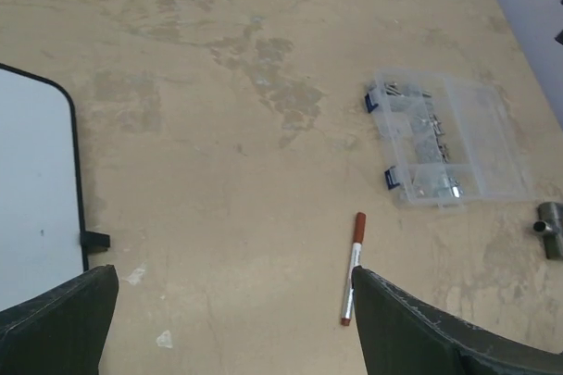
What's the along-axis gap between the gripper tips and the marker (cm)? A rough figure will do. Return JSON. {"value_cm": 14}
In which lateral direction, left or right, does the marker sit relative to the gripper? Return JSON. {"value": "right"}
